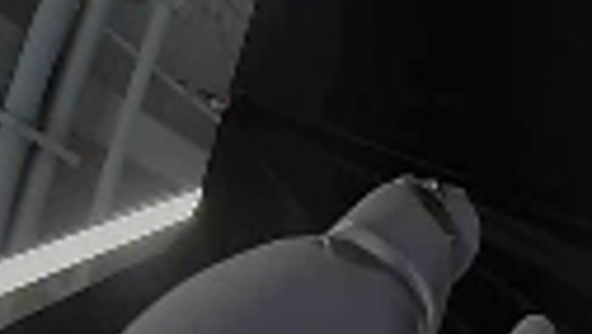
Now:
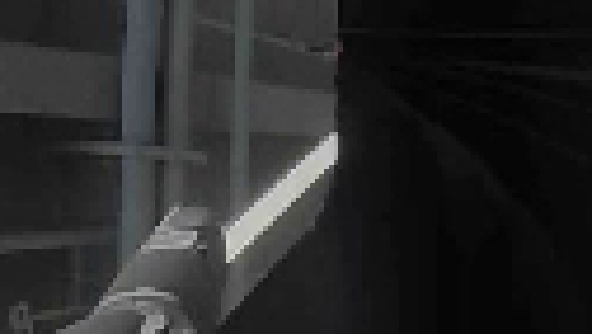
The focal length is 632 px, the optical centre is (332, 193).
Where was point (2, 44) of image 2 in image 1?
out of view
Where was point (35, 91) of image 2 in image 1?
out of view
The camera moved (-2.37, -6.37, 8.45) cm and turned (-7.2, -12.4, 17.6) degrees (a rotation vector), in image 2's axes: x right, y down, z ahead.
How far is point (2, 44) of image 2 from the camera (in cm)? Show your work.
Match in image 1: out of view, so can't triangulate
Depth ≈ 205.5 cm
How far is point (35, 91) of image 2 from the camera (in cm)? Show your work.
Match in image 1: out of view, so can't triangulate
Depth ≈ 215.6 cm
